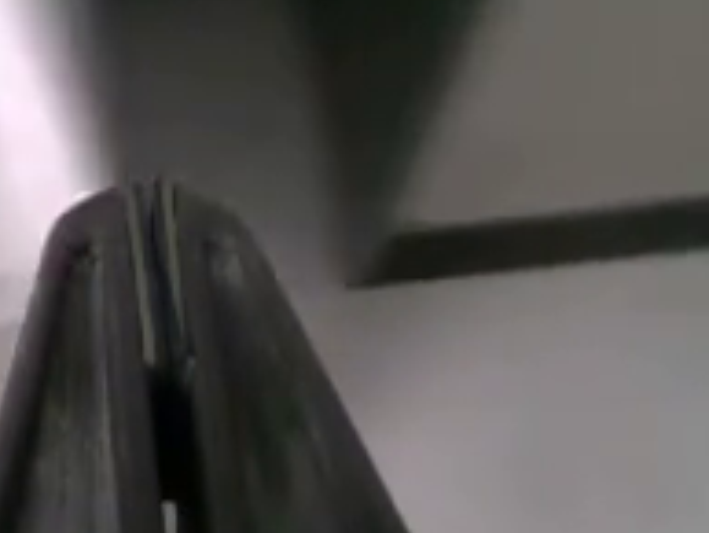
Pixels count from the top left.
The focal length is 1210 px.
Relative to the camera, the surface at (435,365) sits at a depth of 104.4 centimetres.
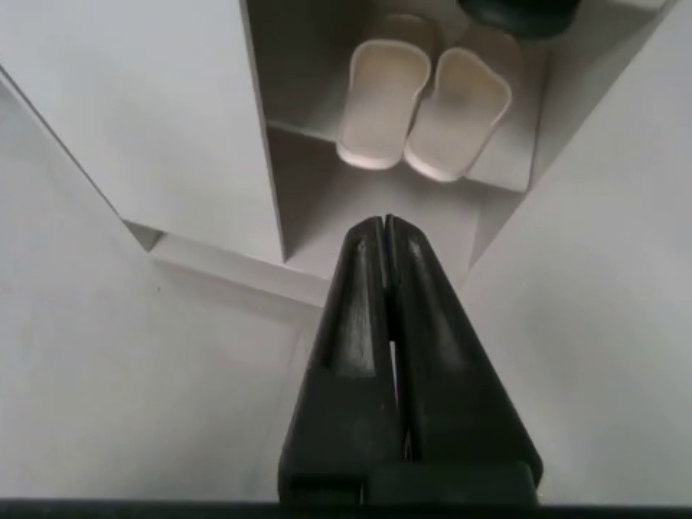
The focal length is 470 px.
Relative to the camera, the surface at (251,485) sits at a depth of 77.9 centimetres.
